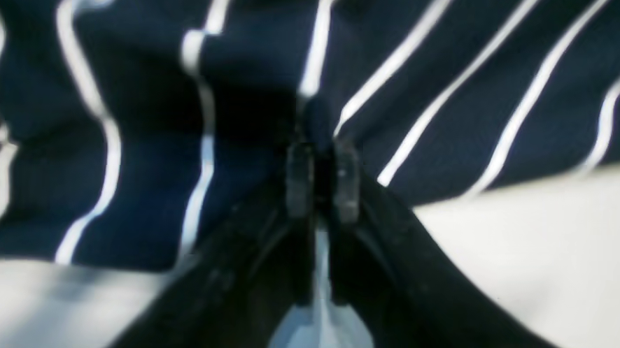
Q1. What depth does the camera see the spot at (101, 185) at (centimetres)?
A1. About 10.8 cm.

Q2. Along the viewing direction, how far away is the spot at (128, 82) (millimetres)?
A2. I'd say 105 mm.

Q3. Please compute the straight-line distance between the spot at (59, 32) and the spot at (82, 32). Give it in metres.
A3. 0.006 m

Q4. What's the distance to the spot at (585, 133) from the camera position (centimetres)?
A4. Looks like 11.9 cm.

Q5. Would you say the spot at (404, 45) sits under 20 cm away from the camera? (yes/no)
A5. Yes

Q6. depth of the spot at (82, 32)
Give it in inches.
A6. Around 3.9 in.

